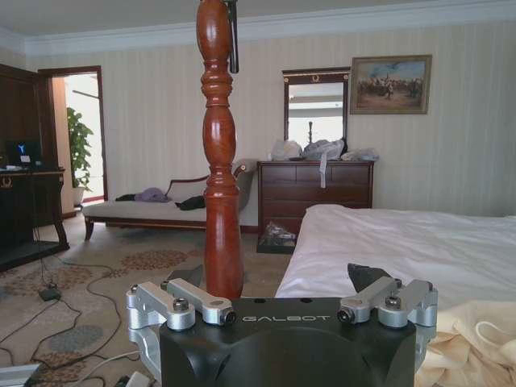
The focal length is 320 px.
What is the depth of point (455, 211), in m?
3.467
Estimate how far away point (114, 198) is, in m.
4.248
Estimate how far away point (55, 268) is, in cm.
260.7
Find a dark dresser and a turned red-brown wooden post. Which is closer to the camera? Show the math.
Dark dresser: at (289, 185), depth ~ 329.3 cm
Turned red-brown wooden post: at (222, 261), depth ~ 75.8 cm
Comparison: 75.8 < 329.3
Closer: turned red-brown wooden post
